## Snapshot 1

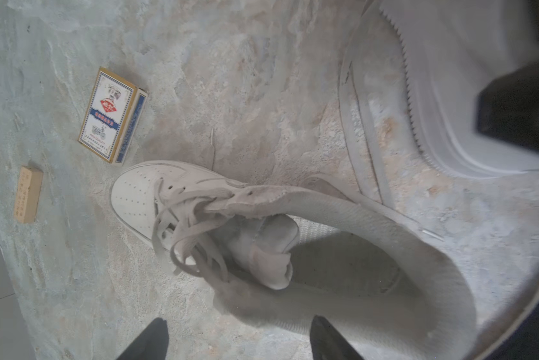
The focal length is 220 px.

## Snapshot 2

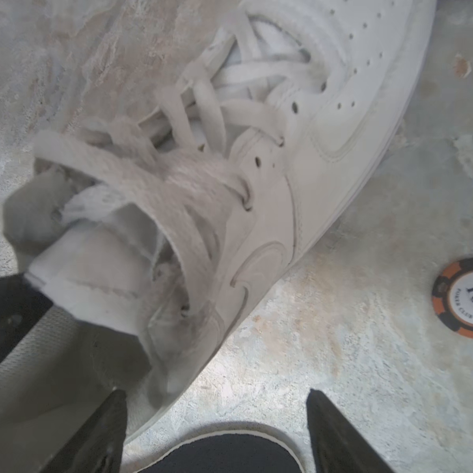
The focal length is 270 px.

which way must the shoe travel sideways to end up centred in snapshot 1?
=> Right.
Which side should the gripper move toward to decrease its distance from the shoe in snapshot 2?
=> Right.
